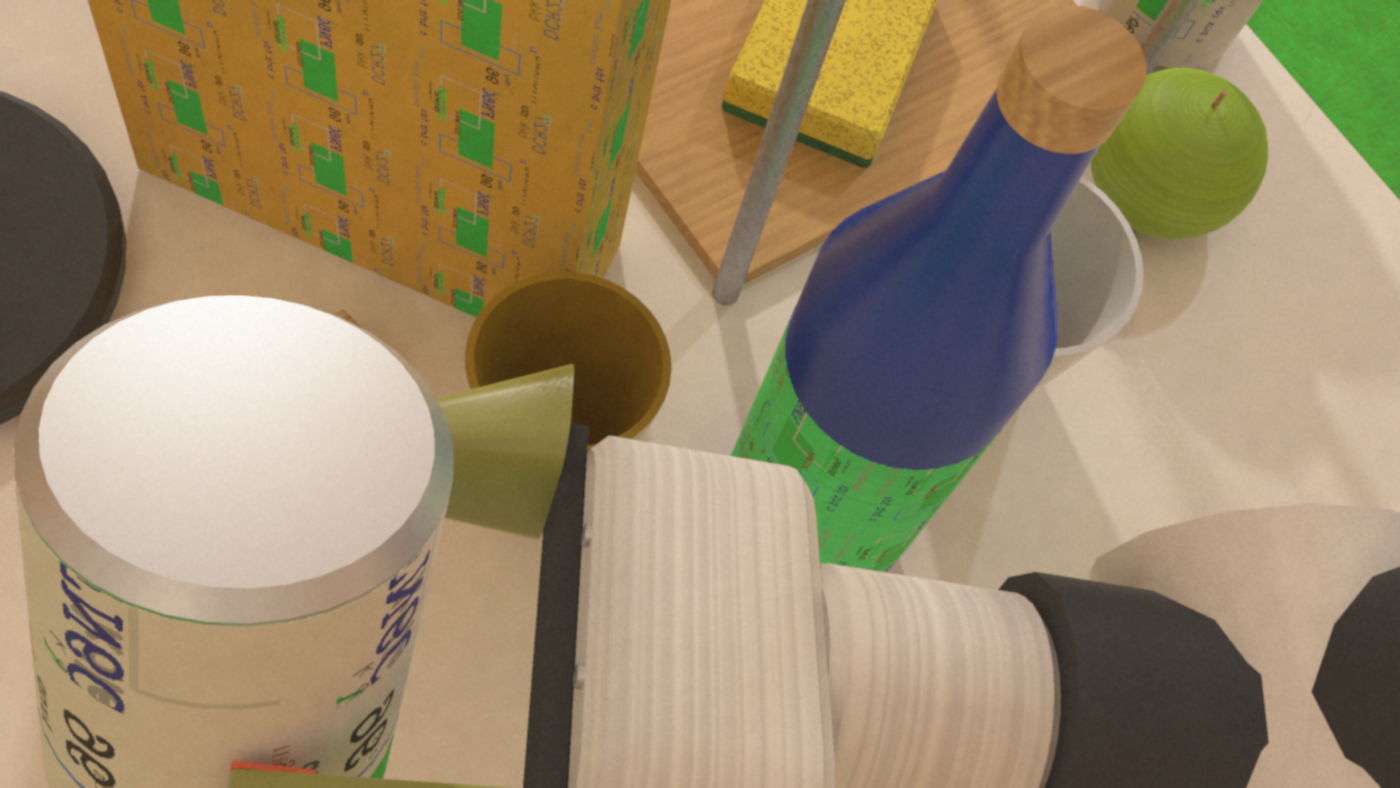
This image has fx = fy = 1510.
nearer item, the can located at (226, 543) vs the bottle located at (940, 301): the can
the surface at (837, 4) observed depth: 48 centimetres
the surface at (472, 251) depth from viewpoint: 59 centimetres
